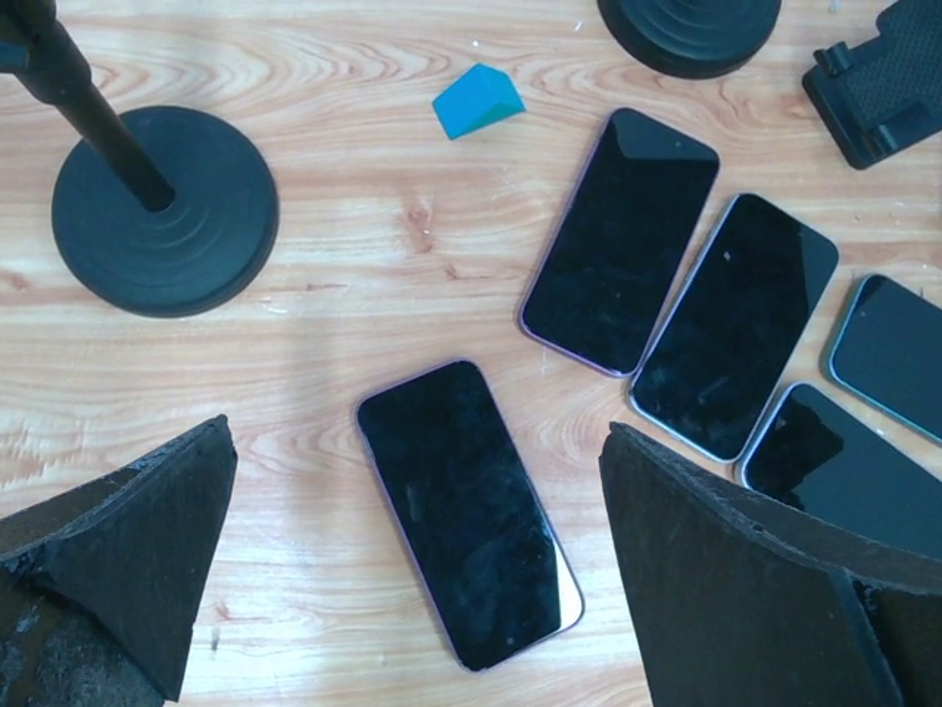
the teal block width estimate:
31 millimetres
the teal block len:
47 millimetres
the teal block z-depth:
345 millimetres
range the black stand at (929, 67) to the teal block at (477, 100):
237 millimetres
